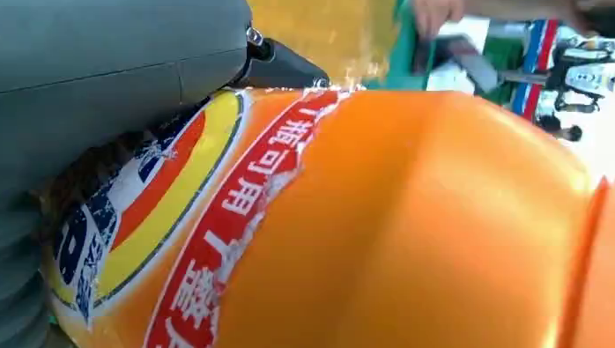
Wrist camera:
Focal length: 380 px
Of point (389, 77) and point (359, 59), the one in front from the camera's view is point (359, 59).
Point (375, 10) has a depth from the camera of 534 millimetres.
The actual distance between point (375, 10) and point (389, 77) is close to 119 millimetres.
